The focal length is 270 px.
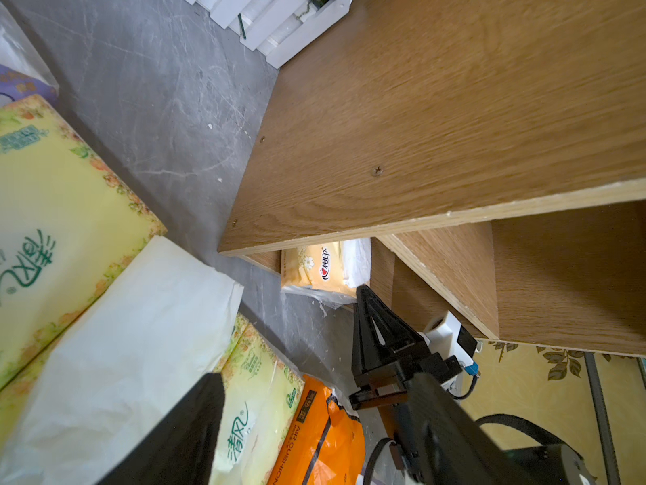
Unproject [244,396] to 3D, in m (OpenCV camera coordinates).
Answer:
(-0.059, 0.106, 0.201)

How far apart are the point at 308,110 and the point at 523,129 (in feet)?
0.581

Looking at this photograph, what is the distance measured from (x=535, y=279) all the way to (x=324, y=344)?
0.280 metres

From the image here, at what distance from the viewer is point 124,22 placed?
20.8 centimetres

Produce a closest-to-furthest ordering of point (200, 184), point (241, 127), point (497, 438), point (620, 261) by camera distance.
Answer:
point (200, 184) < point (241, 127) < point (620, 261) < point (497, 438)

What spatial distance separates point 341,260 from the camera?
0.279m

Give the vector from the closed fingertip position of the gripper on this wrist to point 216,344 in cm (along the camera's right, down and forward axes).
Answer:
(-6.8, 1.6, 8.3)

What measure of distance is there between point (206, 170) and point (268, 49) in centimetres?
16.8

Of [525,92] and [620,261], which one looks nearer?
[525,92]

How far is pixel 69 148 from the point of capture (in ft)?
0.447

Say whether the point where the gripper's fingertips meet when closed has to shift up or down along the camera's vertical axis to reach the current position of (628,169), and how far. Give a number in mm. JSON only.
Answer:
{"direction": "up", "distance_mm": 71}

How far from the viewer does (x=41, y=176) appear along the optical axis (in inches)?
4.96

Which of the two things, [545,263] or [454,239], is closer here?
[454,239]

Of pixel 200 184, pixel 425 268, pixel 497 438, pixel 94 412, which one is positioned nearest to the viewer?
pixel 94 412

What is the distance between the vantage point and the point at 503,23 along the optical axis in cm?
14.5

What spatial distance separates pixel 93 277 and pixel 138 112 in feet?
0.457

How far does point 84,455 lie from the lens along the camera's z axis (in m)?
0.118

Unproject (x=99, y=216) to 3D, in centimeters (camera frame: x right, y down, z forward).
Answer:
(-12.2, -1.3, 14.2)

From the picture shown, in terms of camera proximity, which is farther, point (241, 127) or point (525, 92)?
point (241, 127)

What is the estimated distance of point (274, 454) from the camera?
0.739 feet

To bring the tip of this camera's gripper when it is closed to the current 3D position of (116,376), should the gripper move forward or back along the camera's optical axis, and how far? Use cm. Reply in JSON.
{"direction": "forward", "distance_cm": 3.5}

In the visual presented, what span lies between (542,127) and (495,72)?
4.3 cm

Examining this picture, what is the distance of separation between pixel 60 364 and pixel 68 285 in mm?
36

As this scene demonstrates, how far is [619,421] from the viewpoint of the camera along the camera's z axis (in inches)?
25.07

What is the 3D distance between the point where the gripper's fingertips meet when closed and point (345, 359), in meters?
0.314

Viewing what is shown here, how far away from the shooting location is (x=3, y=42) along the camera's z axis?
130 millimetres

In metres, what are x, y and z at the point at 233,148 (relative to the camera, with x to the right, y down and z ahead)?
(-0.094, -0.092, 0.276)
